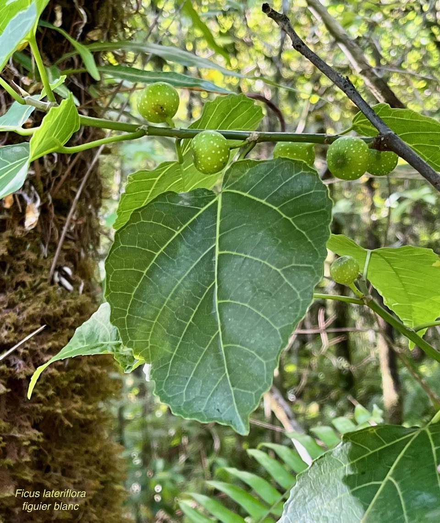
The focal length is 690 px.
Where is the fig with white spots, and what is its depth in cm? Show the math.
Position in the image: (210, 151)
Edge pixels: (208, 131), (211, 173)
Apparent size = sqrt((211 - 208)**2 + (173 - 131)**2) = 42 px
True size ~ 1.4 cm
Distance = focal length * true size / apparent size = 690 * 1.4 / 42 = 23.0 cm
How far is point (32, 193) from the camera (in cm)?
40.0
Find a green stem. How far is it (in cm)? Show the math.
Position in the image: (224, 133)
Edge pixels: (81, 124), (370, 141)
Apparent size = sqrt((370 - 81)**2 + (141 - 124)**2) = 289 px
True size ~ 9.9 cm
Distance = focal length * true size / apparent size = 690 * 9.9 / 289 = 23.6 cm
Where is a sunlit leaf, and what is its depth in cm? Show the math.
Position in the image: (187, 171)
Edge pixels: (113, 224), (251, 100)
Apparent size = sqrt((251 - 113)**2 + (224 - 100)**2) = 186 px
True size ~ 7.4 cm
Distance = focal length * true size / apparent size = 690 * 7.4 / 186 = 27.5 cm
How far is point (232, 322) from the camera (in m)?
0.216
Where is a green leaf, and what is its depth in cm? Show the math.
Position in the image: (221, 284)
Edge pixels: (164, 401), (281, 158)
Apparent size = sqrt((281 - 164)**2 + (401 - 158)**2) = 270 px
True size ~ 8.8 cm
Distance = focal length * true size / apparent size = 690 * 8.8 / 270 = 22.5 cm
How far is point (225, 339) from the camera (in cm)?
21.5
